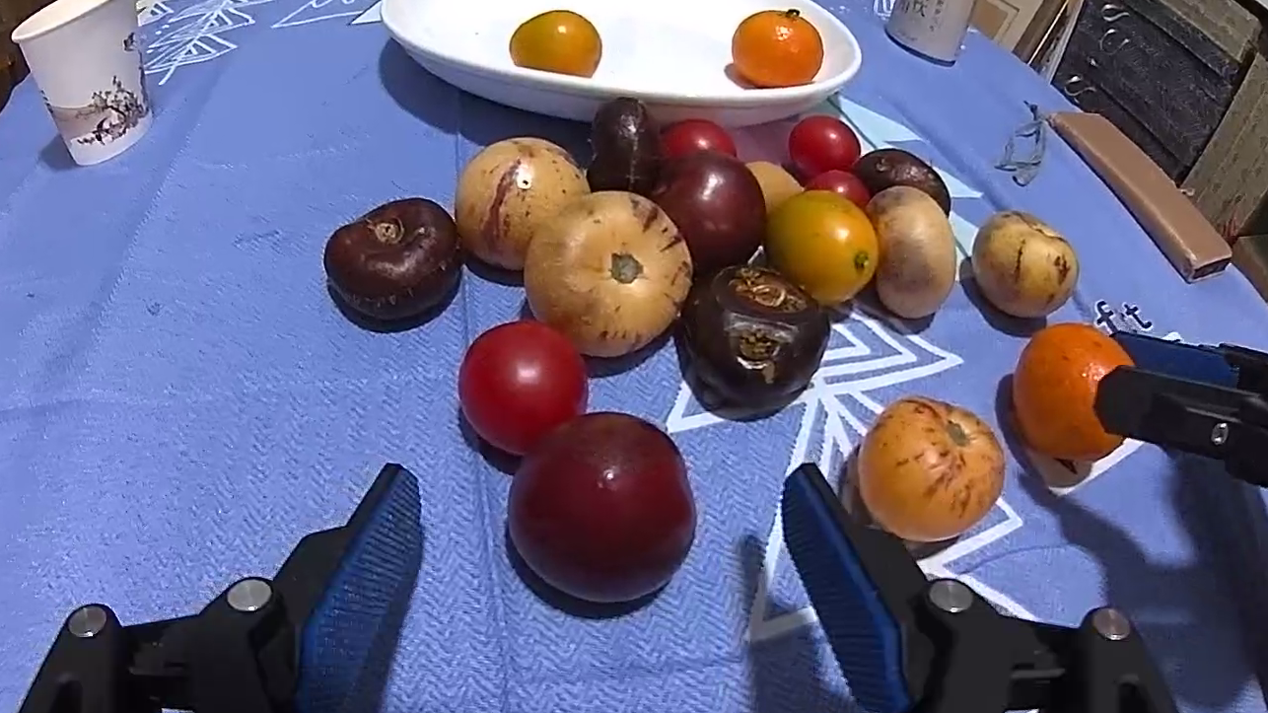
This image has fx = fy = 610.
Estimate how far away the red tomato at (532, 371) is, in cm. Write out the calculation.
Physical size: about 3.0 cm
Endpoints: (467, 419), (571, 344)
Apparent size = sqrt((571 - 467)^2 + (419 - 344)^2) = 128 px
Distance = focal length * physical size / apparent size = 610 * 3.0 / 128 = 14.3 cm
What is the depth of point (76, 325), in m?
0.15
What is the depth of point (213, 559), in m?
0.12
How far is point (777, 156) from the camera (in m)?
0.25
